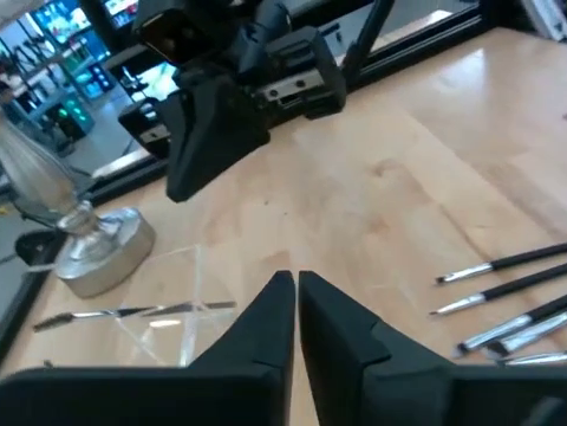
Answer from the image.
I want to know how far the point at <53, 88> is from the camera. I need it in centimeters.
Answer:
approximately 434 centimetres
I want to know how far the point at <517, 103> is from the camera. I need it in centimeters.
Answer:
approximately 42 centimetres
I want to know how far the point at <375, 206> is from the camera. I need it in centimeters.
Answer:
approximately 38 centimetres
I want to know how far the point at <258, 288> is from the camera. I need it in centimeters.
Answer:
approximately 35 centimetres
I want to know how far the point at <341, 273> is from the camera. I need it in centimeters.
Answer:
approximately 33 centimetres
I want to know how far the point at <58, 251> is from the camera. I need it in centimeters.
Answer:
approximately 55 centimetres
